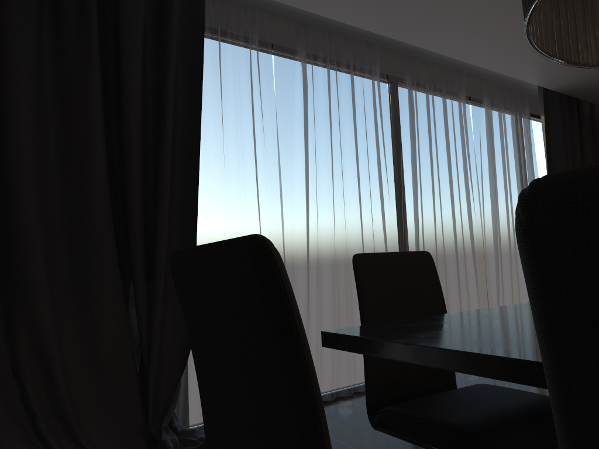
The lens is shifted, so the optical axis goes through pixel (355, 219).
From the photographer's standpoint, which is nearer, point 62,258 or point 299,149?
point 62,258

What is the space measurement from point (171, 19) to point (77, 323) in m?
1.68

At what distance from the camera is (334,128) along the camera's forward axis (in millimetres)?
3830

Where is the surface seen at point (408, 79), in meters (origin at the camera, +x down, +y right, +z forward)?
(-1.18, 0.44, 4.35)

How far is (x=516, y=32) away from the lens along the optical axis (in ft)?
12.0

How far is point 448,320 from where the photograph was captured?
1.39 meters

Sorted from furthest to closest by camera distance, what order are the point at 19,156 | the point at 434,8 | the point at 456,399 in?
the point at 434,8 > the point at 19,156 > the point at 456,399

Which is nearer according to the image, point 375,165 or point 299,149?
point 299,149

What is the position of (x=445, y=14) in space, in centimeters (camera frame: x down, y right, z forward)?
(-132, 58, 331)

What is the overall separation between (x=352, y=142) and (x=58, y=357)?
7.75ft

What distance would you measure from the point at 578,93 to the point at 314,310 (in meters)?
3.51

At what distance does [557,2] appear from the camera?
1.03m

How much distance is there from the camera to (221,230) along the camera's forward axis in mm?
3111

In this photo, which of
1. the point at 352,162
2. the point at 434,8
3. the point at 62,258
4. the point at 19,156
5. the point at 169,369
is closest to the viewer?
the point at 19,156

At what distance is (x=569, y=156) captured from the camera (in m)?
5.30

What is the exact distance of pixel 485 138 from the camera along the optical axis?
5025mm

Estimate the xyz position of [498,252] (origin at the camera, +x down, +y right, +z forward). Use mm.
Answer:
(318, 1347, 4882)

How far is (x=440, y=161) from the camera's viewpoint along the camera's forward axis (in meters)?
4.60

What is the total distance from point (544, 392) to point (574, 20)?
2951 mm

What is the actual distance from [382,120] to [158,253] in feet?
6.93

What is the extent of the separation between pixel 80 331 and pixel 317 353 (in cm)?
152

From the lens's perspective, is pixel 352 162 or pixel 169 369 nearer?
pixel 169 369

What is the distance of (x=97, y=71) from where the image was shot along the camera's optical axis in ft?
8.44
